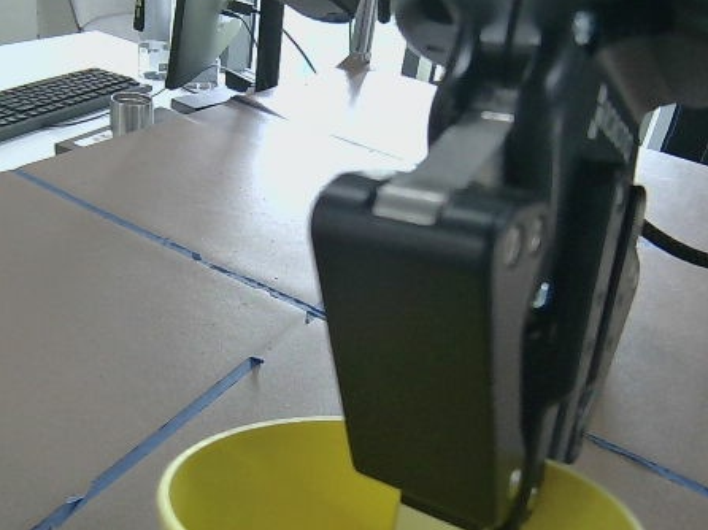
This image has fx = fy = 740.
lens-to-point [270, 13] distance: 118 cm
front-most of point [500, 62], point [184, 445]: point [500, 62]
further back: point [146, 335] or point [370, 472]: point [146, 335]
point [542, 280] depth (from camera): 13 cm
lens-to-point [511, 59] distance: 13 cm
Euclidean distance point [542, 280] to point [500, 62]: 4 cm
